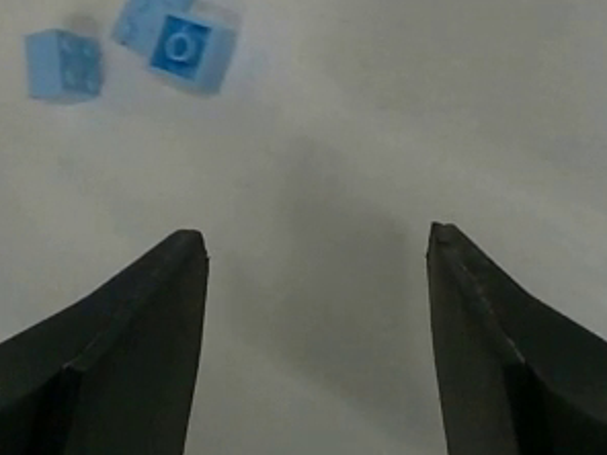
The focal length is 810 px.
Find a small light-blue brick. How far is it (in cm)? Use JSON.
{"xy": [191, 52], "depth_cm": 18.8}
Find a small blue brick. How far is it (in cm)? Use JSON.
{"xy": [64, 62], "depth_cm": 19.7}
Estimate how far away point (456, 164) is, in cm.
17.7
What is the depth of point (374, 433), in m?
0.18
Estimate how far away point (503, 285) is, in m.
0.11
